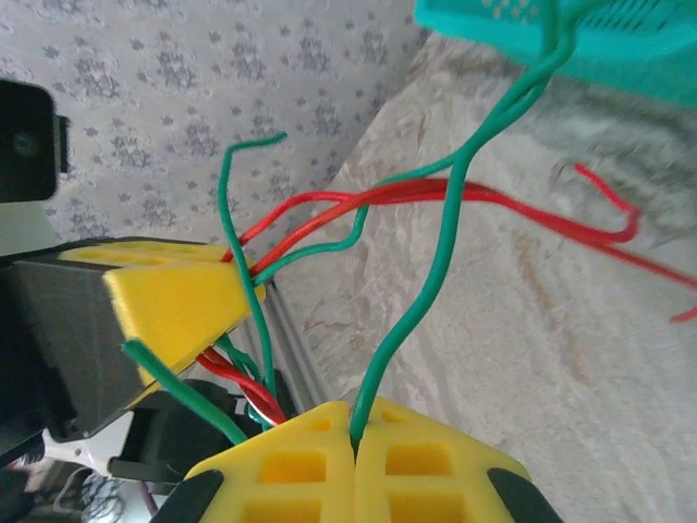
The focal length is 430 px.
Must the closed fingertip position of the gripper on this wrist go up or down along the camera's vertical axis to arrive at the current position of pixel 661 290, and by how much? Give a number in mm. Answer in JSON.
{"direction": "up", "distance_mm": 20}

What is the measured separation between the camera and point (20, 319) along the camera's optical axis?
0.429 feet

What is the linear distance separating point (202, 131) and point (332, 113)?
180 mm

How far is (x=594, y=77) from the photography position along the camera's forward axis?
30.5cm

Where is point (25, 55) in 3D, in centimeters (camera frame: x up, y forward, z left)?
(22.0, 44.8, 34.5)

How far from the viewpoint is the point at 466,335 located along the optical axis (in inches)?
12.53

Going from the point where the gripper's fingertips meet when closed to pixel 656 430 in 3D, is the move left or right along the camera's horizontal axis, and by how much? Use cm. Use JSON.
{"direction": "right", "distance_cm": 15.2}

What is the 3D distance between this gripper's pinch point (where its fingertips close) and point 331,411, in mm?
11

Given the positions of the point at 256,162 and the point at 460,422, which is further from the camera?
the point at 256,162

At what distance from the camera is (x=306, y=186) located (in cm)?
63.7

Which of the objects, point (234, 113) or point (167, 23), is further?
point (234, 113)

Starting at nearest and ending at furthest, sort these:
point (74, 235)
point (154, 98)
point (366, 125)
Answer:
point (154, 98), point (74, 235), point (366, 125)

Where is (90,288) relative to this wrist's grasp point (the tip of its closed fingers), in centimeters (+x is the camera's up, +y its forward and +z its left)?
(2.8, 2.8, 7.5)

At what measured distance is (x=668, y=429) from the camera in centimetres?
20.7

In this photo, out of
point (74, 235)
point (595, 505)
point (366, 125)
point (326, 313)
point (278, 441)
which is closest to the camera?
point (278, 441)

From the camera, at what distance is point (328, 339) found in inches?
17.56

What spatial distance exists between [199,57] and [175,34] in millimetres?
34

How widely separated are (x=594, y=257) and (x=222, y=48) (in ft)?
1.542

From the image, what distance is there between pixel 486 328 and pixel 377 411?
0.794ft

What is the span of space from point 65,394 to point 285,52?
51.1cm

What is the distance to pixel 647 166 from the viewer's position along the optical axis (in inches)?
10.41

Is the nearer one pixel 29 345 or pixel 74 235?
pixel 29 345

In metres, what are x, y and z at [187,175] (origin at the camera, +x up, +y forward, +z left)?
(0.115, 0.567, 0.217)

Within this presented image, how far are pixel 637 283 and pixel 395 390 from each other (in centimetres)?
19.1

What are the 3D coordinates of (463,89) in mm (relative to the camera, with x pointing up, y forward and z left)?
(178, 439, -117)

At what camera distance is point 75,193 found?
0.527 meters

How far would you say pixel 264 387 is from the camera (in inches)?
5.59
